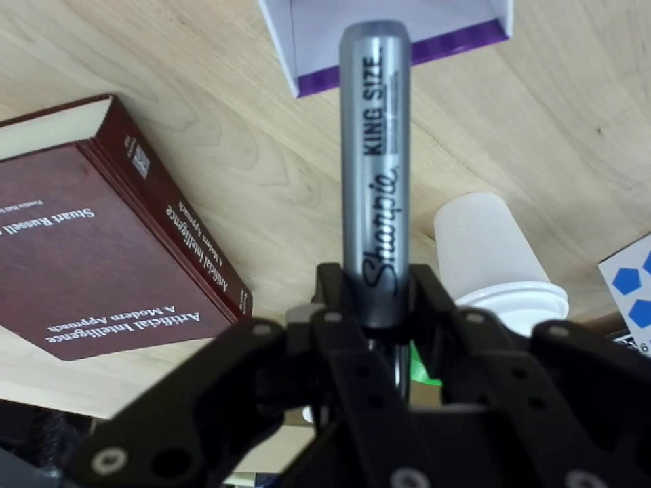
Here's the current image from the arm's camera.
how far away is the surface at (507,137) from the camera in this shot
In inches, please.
13.2 inches

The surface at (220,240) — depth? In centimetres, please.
39.6 centimetres

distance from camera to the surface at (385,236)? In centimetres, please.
15.1 centimetres

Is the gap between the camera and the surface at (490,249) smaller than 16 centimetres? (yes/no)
no

